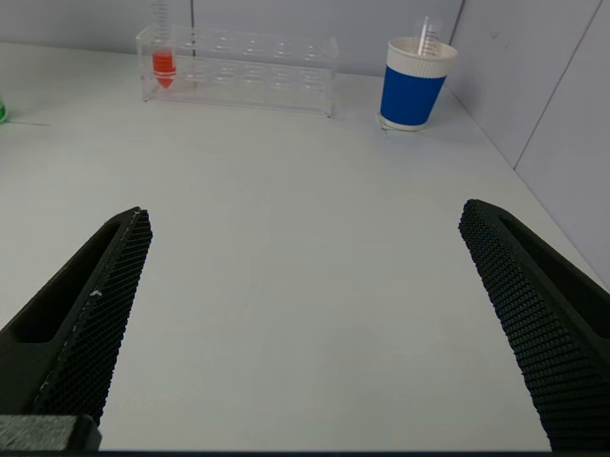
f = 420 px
What's the straight distance from pixel (327, 369) over to pixel (21, 245)?
A. 16 centimeters
B. 33 centimeters
C. 23 centimeters
D. 11 centimeters
C
How far is pixel (21, 245) from where the picture was taken?
A. 19 centimeters
B. 28 centimeters
B
Quick one: depth of pixel (280, 300)?
A. 56 centimeters
B. 28 centimeters
C. 229 centimeters
D. 113 centimeters
B
How much distance separates the camera from pixel (7, 256)?
A. 15 centimeters
B. 4 centimeters
C. 28 centimeters
D. 8 centimeters
C
I'd like the distance from the camera to pixel (513, 127).
A. 89 centimeters
B. 48 centimeters
B
How far off is pixel (307, 329) from pixel (329, 19)?
A. 32 centimeters
B. 53 centimeters
B
which is deeper pixel (307, 329) or pixel (329, 19)
A. pixel (329, 19)
B. pixel (307, 329)
A
